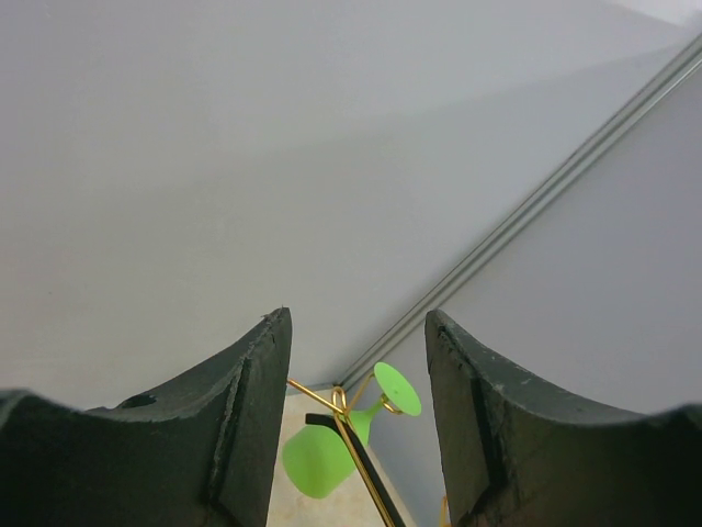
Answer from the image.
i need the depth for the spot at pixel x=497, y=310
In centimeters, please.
82.4

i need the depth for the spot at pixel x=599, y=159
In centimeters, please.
76.0

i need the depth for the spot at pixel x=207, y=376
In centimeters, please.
8.8

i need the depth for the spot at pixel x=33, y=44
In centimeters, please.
24.6

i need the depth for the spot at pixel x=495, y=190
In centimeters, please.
71.2

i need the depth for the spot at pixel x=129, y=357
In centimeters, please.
50.4

